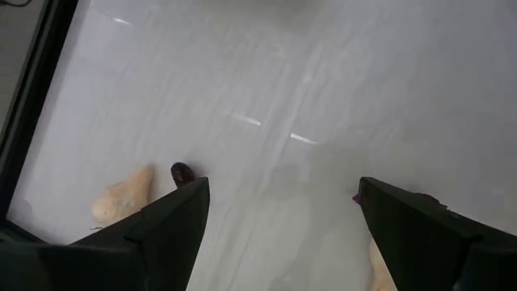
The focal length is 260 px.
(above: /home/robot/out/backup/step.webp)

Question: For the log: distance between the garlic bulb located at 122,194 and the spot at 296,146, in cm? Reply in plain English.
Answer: The distance separating the garlic bulb located at 122,194 and the spot at 296,146 is roughly 16.3 centimeters.

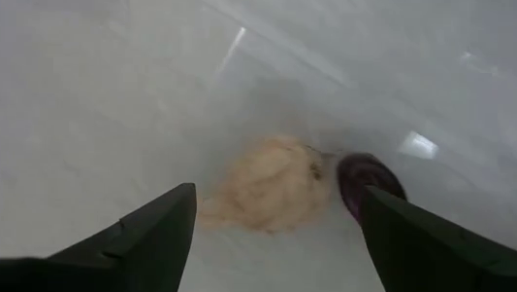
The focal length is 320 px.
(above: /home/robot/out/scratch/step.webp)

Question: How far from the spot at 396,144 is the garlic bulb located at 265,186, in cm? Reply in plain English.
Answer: The 3D distance between the garlic bulb located at 265,186 and the spot at 396,144 comes to 7.3 centimeters.

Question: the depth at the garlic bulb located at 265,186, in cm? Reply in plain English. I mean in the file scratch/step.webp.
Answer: The depth of the garlic bulb located at 265,186 is 11.8 centimeters.

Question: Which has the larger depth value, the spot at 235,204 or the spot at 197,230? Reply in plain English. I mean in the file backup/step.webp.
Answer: Seen from the camera, of the spot at 235,204 and the spot at 197,230 the further one is the spot at 235,204.

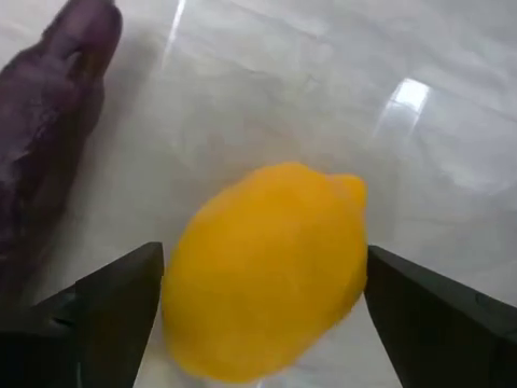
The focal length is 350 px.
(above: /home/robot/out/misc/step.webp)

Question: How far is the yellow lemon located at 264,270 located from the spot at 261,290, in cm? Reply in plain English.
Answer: The yellow lemon located at 264,270 and the spot at 261,290 sit about 0.6 centimeters from each other.

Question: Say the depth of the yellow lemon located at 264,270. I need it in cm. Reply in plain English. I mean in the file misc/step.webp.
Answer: The camera depth at the yellow lemon located at 264,270 is 9.2 centimeters.

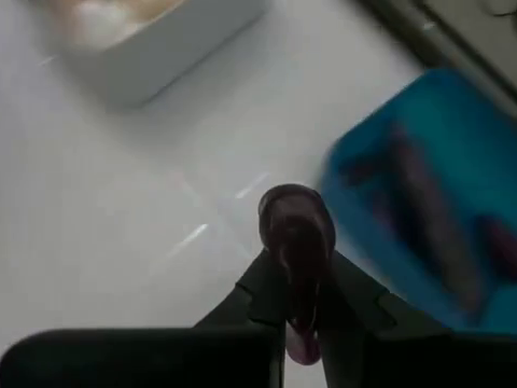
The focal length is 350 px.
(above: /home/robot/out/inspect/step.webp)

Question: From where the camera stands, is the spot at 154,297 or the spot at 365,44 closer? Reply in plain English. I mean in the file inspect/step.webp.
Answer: Comparing the spot at 154,297 with the spot at 365,44, the nearer to the camera is the spot at 154,297.

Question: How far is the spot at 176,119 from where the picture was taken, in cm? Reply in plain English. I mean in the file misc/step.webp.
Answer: The camera sees the spot at 176,119 at a depth of 11.4 centimeters.

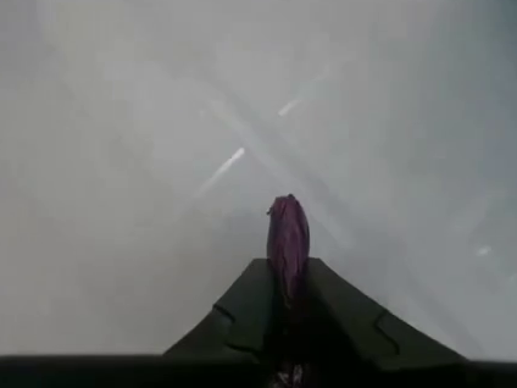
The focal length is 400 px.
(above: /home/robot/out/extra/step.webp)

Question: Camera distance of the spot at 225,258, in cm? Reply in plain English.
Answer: Along the camera's viewing axis, the spot at 225,258 is 15.7 centimeters out.

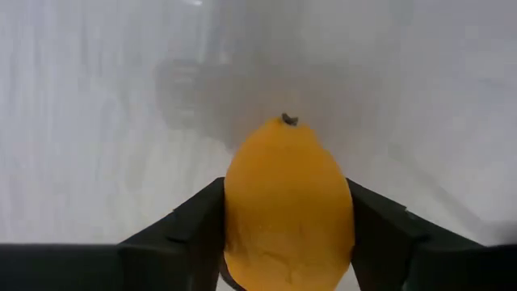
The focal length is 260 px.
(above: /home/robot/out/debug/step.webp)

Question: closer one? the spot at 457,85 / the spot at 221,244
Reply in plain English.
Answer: In the comparison between the spot at 457,85 and the spot at 221,244, the closer to the camera is the spot at 221,244.

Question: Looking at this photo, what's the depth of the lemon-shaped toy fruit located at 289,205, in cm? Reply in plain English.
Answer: In camera coordinates, the lemon-shaped toy fruit located at 289,205 has a depth of 7.9 centimeters.

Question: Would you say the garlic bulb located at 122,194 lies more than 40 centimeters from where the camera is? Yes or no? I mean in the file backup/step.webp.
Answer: No

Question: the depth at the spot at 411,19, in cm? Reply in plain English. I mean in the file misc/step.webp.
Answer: The distance between the lens and the spot at 411,19 is 11.2 centimeters.

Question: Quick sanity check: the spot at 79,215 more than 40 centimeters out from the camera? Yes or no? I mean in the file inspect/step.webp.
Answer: No

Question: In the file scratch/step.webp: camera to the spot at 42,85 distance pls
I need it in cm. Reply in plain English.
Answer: The photo places the spot at 42,85 at a depth of 15.2 centimeters.

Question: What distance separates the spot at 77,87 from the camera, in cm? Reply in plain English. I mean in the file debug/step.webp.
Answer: Looking through the camera, the spot at 77,87 is about 11.2 centimeters away.

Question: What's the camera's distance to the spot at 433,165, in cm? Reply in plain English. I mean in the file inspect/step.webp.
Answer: The photo places the spot at 433,165 at a depth of 27.8 centimeters.

